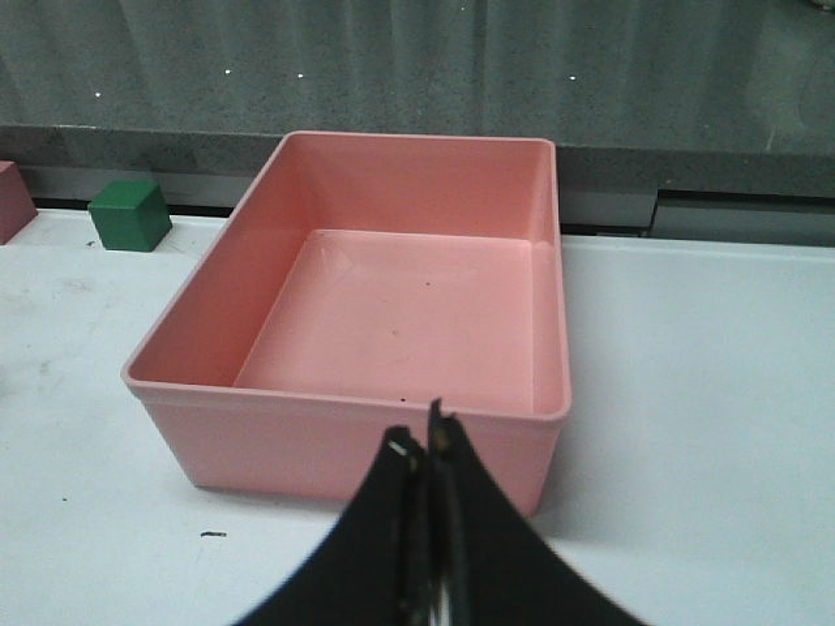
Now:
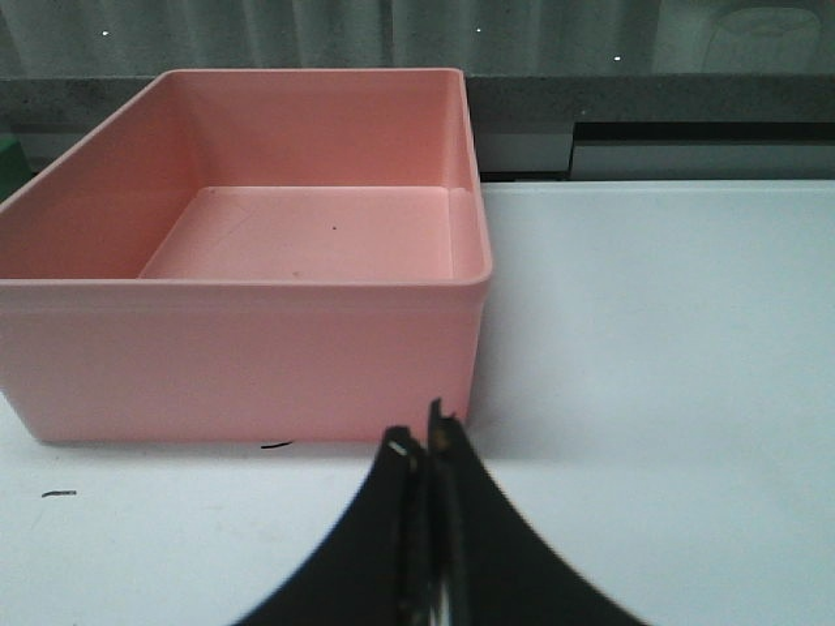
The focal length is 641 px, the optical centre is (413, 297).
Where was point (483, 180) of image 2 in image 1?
[565, 235]
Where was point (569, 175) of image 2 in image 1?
[650, 231]
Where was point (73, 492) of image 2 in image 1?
[224, 534]
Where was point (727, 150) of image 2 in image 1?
[809, 218]
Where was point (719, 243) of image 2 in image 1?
[789, 323]
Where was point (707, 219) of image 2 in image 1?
[781, 294]
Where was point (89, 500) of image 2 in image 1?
[236, 543]
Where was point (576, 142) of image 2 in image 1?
[659, 202]
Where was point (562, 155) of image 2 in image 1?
[645, 214]
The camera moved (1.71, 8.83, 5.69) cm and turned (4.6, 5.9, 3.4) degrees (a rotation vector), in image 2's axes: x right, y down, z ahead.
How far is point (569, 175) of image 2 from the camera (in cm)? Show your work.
In image 1: (650, 231)
Lens distortion: small
Corrected for the turn = (650, 231) rotated by (-4.6, -5.9, -3.4) degrees = (574, 272)
Disparity in y = 272 − 175 = 97 px
Pixels from centre = 272 − 297 = -25 px
Depth = (focal length × move down − pixels from centre × move ahead) ÷ disparity = (641 × 8.83 − (-25) × 5.69) ÷ 97 = (5660.03 − (-142.25)) ÷ 97 = 5802.28 ÷ 97 = 59.8 cm
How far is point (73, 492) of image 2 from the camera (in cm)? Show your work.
In image 1: (224, 534)
Lens distortion: small
Corrected for the turn = (224, 534) rotated by (-4.6, -5.9, -3.4) degrees = (159, 618)
Disparity in y = 618 − 492 = 126 px
Pixels from centre = 618 − 297 = 321 px
Depth = (focal length × move down − pixels from centre × move ahead) ÷ disparity = (641 × 8.83 − 321 × 5.69) ÷ 126 = (5660.03 − 1826.49) ÷ 126 = 3833.54 ÷ 126 = 30.4 cm
